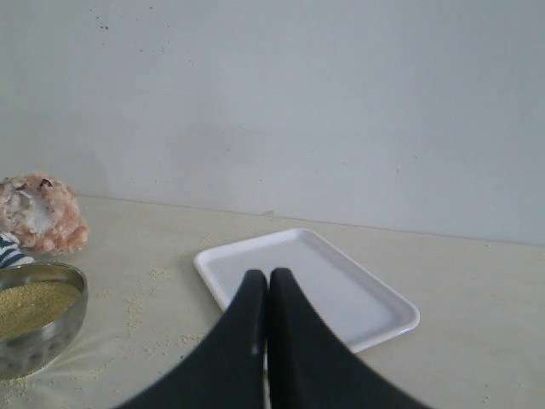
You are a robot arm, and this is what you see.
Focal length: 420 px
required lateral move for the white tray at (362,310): right
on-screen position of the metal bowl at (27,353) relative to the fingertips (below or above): below
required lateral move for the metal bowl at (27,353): left
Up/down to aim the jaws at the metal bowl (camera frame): down
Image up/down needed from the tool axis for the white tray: down
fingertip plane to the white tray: 30.3 centimetres
